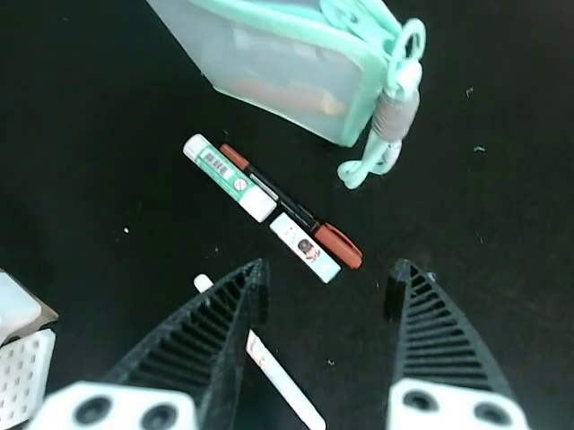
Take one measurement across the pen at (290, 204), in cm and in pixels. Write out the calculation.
Real span ~ 14.9 cm
Edges: (220, 147), (361, 262)
Apparent span = sqrt((361 - 220)**2 + (262 - 147)**2) = 182 px
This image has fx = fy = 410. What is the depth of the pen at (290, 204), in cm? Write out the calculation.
Distance = focal length * real span / apparent span = 410 * 14.9 / 182 = 33.6 cm
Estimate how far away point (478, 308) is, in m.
0.322
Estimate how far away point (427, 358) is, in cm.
9.0
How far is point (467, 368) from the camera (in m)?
0.088
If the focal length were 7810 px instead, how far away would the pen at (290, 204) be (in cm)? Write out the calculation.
Distance = focal length * real span / apparent span = 7810 * 14.9 / 182 = 639.4 cm
